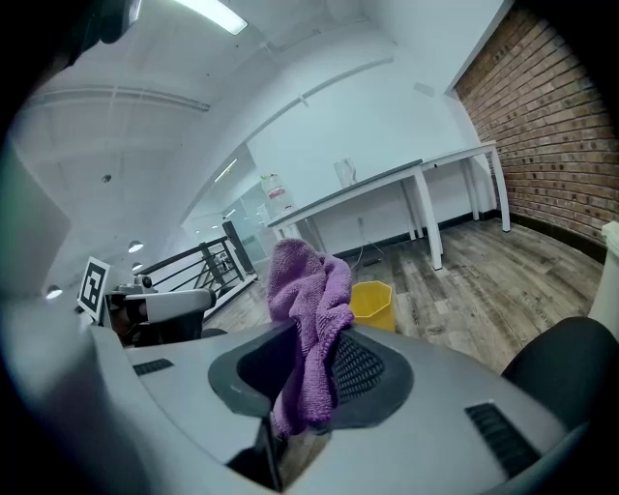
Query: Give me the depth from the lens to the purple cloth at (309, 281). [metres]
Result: 0.1 m.
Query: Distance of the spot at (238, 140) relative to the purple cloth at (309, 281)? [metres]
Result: 2.6 m.
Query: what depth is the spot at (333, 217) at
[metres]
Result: 1.7 m.
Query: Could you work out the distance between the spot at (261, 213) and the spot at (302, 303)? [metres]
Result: 3.2 m.
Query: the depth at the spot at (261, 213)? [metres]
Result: 3.0 m.
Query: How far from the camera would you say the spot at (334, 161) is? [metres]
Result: 1.5 m.
